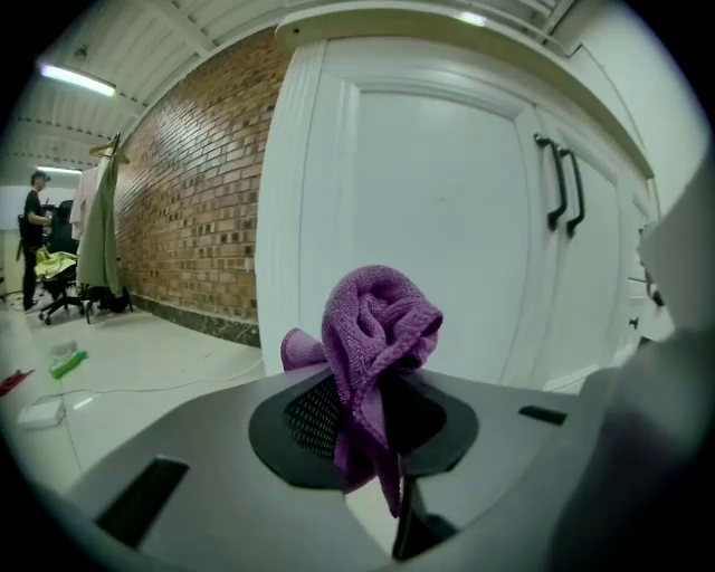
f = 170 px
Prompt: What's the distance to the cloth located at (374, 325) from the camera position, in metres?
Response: Close to 0.087 metres.

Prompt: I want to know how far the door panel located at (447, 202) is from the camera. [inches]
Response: About 5.3 inches.

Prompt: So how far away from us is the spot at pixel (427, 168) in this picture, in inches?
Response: Looks like 5.2 inches.

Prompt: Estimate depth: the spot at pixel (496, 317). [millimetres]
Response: That's 144 millimetres.

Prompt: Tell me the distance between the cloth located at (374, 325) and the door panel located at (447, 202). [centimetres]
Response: ~13.0 centimetres

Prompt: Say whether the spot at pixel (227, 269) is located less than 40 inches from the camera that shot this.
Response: yes

